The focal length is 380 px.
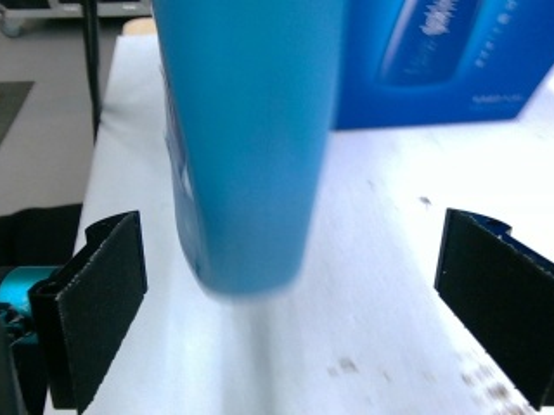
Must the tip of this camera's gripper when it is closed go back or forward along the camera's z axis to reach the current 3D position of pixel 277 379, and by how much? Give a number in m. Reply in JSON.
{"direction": "forward", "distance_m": 0.091}

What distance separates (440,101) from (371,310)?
7.89 inches

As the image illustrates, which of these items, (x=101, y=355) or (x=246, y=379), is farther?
(x=246, y=379)

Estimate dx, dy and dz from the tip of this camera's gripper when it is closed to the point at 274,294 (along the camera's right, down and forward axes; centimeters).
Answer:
(-0.3, 4.8, 12.3)

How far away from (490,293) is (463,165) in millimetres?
264

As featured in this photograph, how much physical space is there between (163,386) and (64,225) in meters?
0.238

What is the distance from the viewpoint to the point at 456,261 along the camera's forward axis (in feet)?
0.321

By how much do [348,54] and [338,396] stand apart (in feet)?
0.761

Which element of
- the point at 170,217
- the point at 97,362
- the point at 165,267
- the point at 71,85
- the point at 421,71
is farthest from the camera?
the point at 71,85

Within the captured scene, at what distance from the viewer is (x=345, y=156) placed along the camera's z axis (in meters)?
0.321

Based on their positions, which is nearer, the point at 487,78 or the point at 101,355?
the point at 101,355

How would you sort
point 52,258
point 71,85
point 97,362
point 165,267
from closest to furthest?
point 97,362, point 165,267, point 52,258, point 71,85

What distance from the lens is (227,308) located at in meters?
0.228

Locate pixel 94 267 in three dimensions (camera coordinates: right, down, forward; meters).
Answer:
(-0.036, 0.012, 0.072)

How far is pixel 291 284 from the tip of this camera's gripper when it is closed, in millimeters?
136

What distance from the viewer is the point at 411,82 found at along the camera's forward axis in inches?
12.28

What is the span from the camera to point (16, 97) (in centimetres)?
165.3

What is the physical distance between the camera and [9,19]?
204.0cm

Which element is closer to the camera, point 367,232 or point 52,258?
point 367,232

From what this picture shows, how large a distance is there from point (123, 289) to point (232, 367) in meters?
0.140

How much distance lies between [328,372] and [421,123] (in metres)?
0.239

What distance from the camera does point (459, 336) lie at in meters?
0.225

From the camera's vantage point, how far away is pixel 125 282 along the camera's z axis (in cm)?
8.6

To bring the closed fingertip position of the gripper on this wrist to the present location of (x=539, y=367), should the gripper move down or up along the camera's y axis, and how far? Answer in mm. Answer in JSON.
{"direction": "down", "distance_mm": 23}

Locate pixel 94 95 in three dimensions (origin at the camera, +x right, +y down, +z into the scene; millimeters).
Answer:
(-178, -109, 353)

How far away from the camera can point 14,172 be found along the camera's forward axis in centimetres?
134.8

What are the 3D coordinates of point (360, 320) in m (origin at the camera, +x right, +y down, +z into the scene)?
(0.050, 0.068, 0.228)
